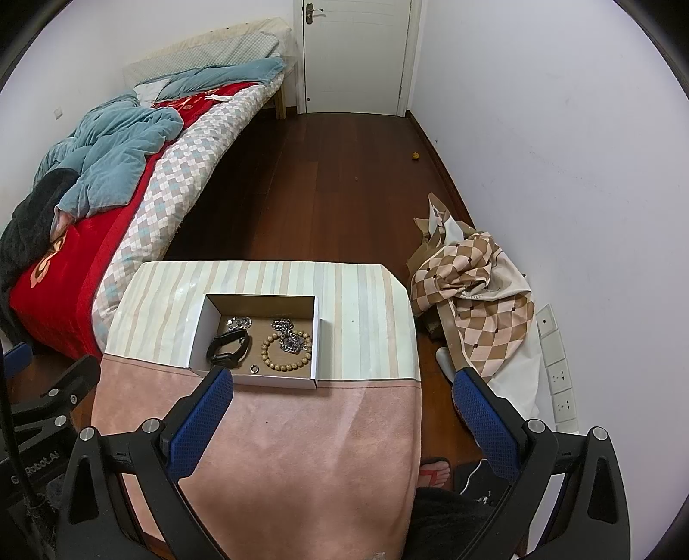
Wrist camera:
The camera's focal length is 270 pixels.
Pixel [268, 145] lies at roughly 156 cm from the camera.
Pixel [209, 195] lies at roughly 126 cm from the camera.
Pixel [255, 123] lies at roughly 178 cm from the camera.
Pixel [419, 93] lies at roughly 155 cm from the camera.
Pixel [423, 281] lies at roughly 74 cm from the camera.
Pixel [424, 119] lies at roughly 158 cm from the camera.
